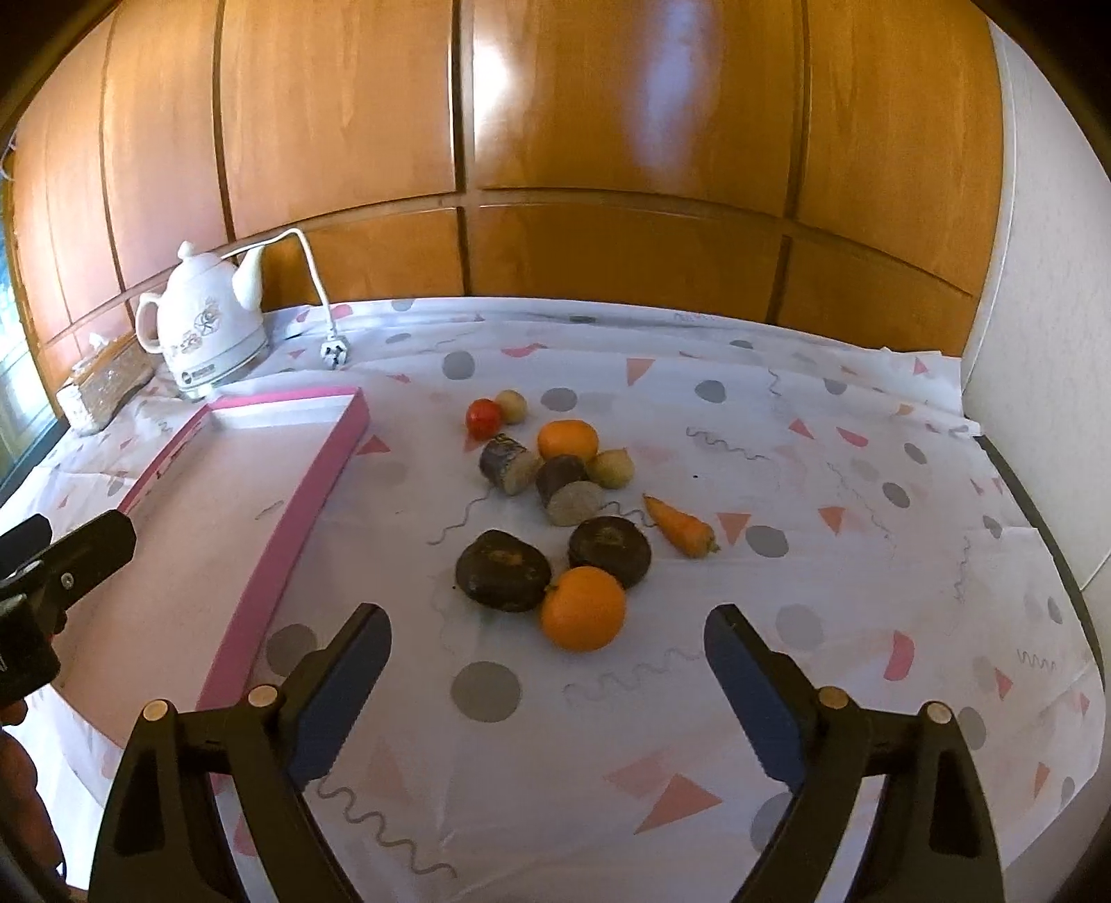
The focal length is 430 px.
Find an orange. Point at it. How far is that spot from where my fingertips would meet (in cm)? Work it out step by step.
Where the fingertips would meet: pixel (548, 602), depth ≈ 12.9 cm
Orange: pixel (584, 606), depth ≈ 17.4 cm
Forward = object depth − fingertip depth = 17.4 − 12.9 = 4.5 cm
Right of the fingertips ≈ 1.5 cm
Down from the fingertips ≈ 1.5 cm
Straight-line distance = √(forward² + right² + down²) = √(4.5² + 1.5² + 1.5²) = 5.0 cm
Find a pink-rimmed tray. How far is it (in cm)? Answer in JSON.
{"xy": [226, 506], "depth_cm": 24.7}
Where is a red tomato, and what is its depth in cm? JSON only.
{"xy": [484, 415], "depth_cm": 30.2}
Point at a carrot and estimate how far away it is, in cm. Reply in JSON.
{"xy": [685, 531], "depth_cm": 23.0}
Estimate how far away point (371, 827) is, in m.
0.118
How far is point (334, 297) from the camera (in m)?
0.495
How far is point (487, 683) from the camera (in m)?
0.174
